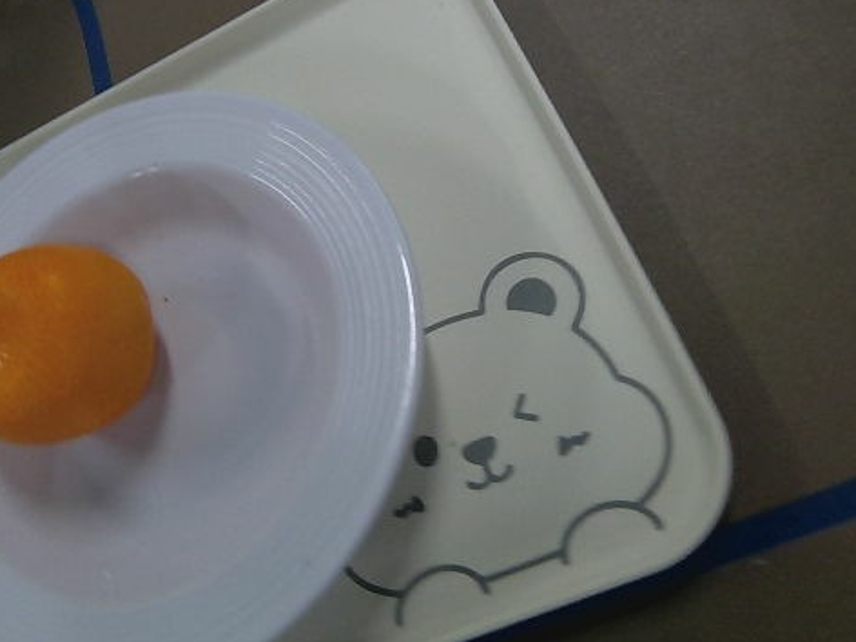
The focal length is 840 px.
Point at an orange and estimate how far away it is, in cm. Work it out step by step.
Location: (53, 332)
Edges: (50, 245), (50, 441)
Apparent size = 441 - 245 = 196 px
True size ≈ 6.4 cm
Distance from the camera = focal length * true size / apparent size = 840 * 6.4 / 196 = 27.4 cm
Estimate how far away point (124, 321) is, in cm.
28.0
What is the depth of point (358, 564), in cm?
27.7
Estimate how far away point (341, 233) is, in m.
0.280
